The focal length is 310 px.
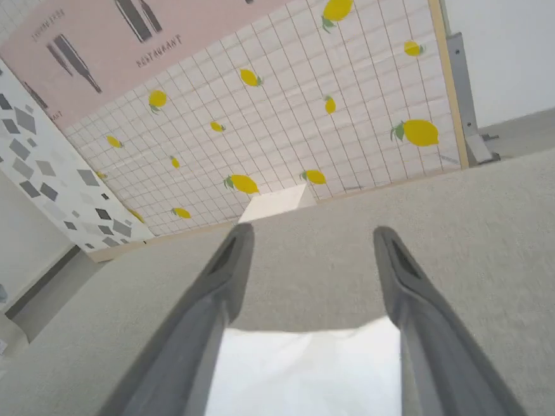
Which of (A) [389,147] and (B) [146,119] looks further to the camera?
(B) [146,119]

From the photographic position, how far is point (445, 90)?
721 millimetres

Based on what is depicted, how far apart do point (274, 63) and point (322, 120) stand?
0.197 metres

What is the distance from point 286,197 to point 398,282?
0.928m

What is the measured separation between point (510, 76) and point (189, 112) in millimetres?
934

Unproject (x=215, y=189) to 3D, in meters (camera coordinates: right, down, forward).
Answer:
(-0.222, -0.068, 1.160)

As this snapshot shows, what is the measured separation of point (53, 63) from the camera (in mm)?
1023

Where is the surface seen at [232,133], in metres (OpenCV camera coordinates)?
(-0.137, -0.233, 0.988)

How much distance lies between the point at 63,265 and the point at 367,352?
2.276 m

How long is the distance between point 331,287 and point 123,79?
98.2cm

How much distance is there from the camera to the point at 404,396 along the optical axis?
0.632 ft

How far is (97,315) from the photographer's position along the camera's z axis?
49.3 centimetres

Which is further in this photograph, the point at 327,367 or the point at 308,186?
the point at 308,186

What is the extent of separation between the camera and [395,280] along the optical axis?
0.083 meters

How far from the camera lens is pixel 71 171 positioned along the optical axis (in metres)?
1.319

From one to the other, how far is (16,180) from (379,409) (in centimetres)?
179.2

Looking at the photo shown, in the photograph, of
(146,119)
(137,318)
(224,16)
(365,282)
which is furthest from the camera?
(146,119)

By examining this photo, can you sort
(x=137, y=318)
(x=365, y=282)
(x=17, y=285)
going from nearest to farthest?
(x=365, y=282) → (x=137, y=318) → (x=17, y=285)

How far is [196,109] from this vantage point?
0.974m

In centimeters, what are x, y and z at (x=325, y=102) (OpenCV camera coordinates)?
(13.1, -28.4, 83.7)

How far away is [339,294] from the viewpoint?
285 millimetres

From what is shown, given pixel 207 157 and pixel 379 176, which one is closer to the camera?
pixel 379 176

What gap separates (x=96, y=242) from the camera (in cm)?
161.2
